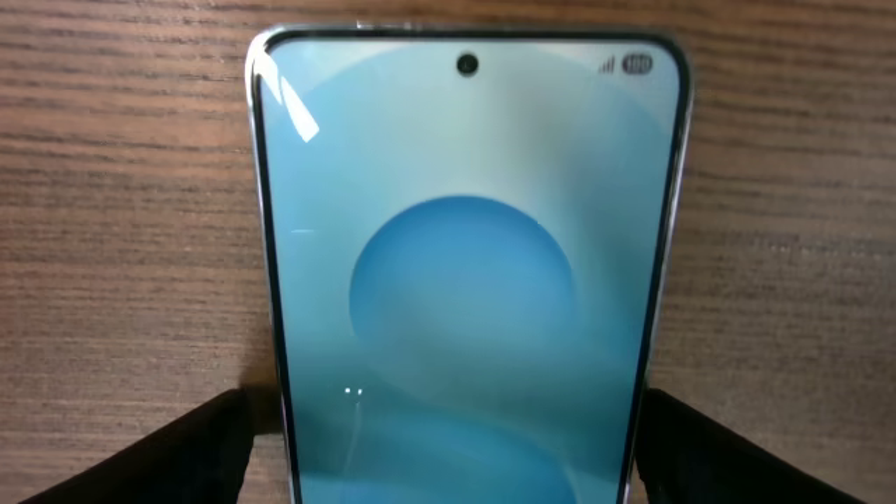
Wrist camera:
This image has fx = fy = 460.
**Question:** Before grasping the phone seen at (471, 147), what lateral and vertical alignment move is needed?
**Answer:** 0.005 m to the right / 0.055 m up

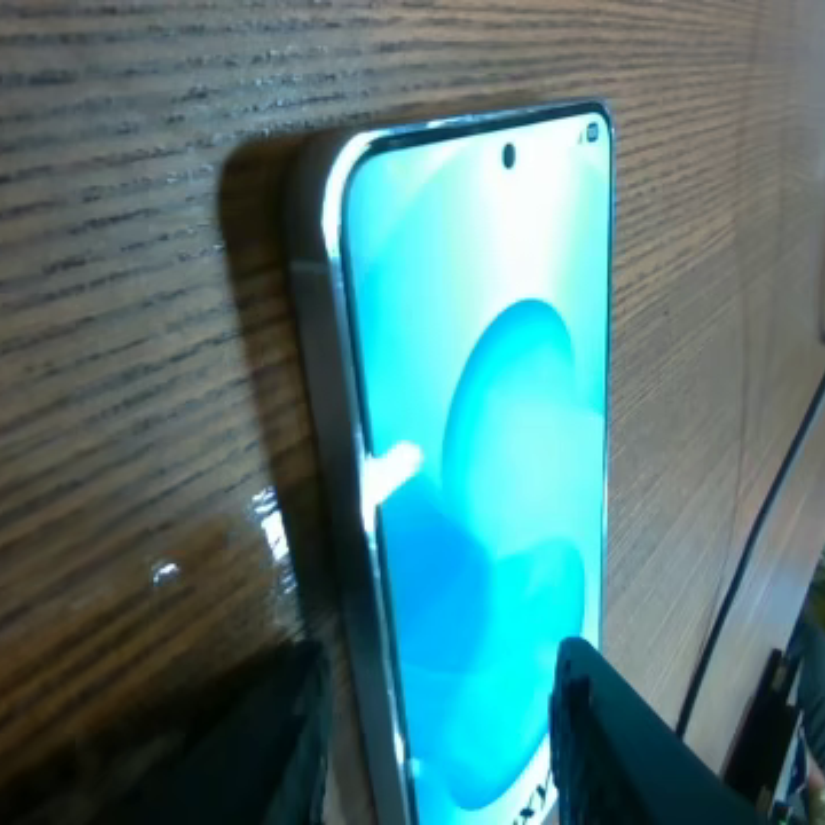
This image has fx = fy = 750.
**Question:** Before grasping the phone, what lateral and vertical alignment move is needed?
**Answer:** 0.002 m to the right / 0.055 m up

